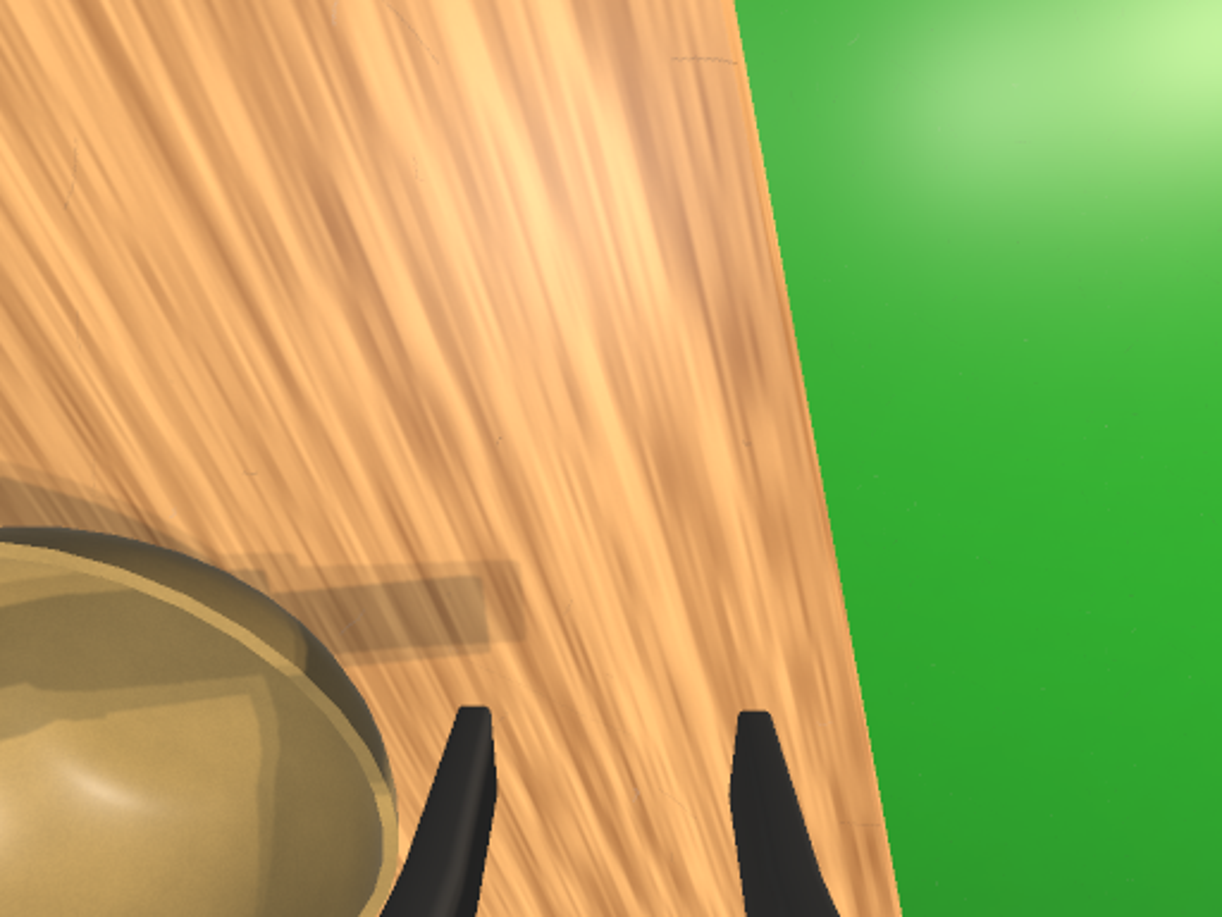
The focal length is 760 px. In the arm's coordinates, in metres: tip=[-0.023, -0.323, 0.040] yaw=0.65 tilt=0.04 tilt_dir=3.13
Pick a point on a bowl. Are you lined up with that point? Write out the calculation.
Bowl: pixel (177, 743)
Going straight down, the gripper lands at: (622, 593)
Offset right in the image ≈ -0.106 m
Offset up in the image ≈ -0.047 m
Image right, in the arm's axes = (cos(yaw), sin(yaw)) = (cos(0.65), sin(0.65)) = (0.796, 0.605)
Image up, in the arm's axes = (-sin(yaw), cos(yaw)) = (-0.605, 0.796)
Move = offset right × image right + offset up × image up = -0.106 × (0.796, 0.605) + (-0.047) × (-0.605, 0.796) = (-0.056, -0.102) m
Target = tip + move = (-0.023, -0.323) + (-0.056, -0.102) = (-0.079, -0.425) m
Length of the move = √((-0.056)² + (-0.102)²) = 0.116 m
Lined up (within 0.02 m)? 0.116 ≥ 0.02, so no
